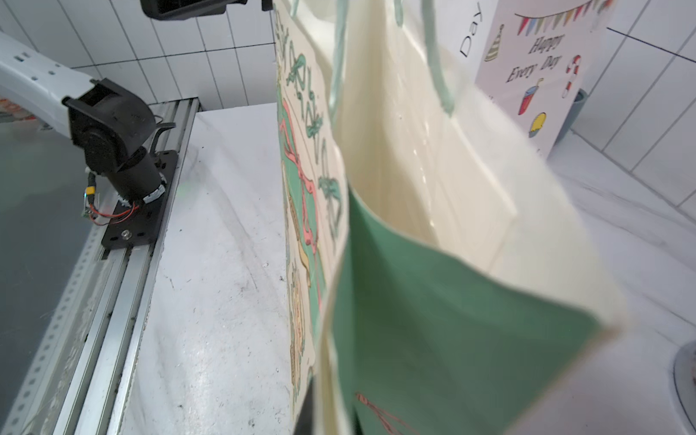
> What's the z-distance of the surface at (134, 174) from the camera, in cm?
37.8 cm
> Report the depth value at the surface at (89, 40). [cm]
52.2 cm
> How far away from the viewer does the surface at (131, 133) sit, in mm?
337 mm
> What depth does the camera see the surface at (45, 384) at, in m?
0.257 m
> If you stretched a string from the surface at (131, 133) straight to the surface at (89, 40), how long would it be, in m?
0.367 m
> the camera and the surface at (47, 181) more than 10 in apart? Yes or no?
yes
